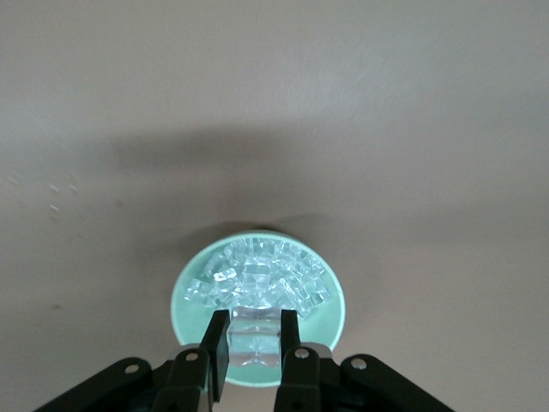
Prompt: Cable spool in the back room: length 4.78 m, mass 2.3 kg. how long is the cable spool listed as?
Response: The cable spool is listed as 4.78 m long.

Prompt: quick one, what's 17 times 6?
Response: 102

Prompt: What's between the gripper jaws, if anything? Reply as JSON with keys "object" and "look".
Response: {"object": "unidentified clear item", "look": "transparent, ridged, faintly pinkish"}

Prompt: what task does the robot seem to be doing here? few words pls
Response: picking or scooping clear cubes

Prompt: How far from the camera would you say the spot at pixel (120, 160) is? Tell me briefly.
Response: The camera sees the spot at pixel (120, 160) at a depth of 27.9 centimeters.

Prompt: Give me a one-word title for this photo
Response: Cubes

